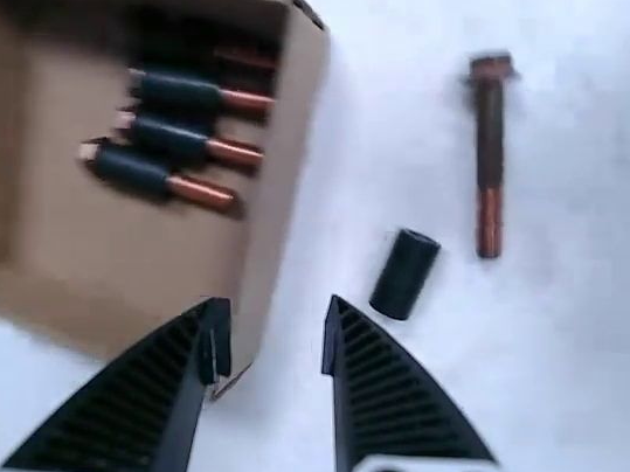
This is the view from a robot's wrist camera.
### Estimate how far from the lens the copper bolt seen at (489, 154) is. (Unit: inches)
Roughly 7.8 in

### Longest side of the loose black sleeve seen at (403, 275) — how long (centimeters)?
Roughly 3.7 cm

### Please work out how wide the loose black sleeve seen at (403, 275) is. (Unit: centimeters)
Roughly 1.7 cm

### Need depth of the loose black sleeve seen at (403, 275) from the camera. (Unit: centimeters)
Roughly 21.0 cm

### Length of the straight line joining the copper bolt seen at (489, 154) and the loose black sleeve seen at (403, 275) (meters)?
Roughly 0.055 m

